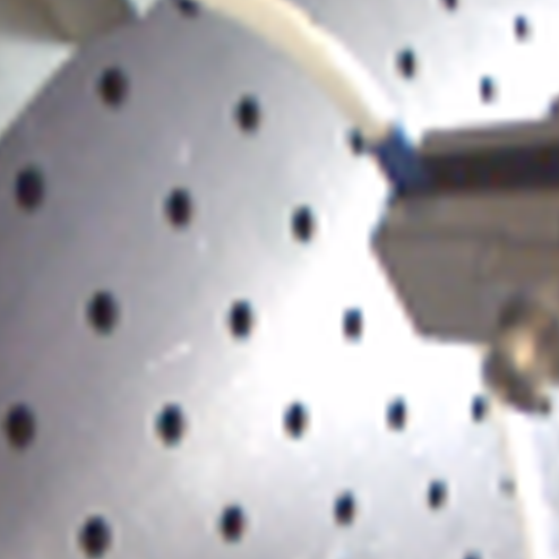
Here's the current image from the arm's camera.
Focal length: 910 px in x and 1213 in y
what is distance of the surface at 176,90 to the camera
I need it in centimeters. 18.1 centimeters
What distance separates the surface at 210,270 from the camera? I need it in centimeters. 18.7 centimeters
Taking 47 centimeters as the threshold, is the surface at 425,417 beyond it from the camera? no
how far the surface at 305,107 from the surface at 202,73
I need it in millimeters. 29 millimeters
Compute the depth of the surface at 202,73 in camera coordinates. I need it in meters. 0.185 meters
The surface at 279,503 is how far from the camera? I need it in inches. 7.9 inches
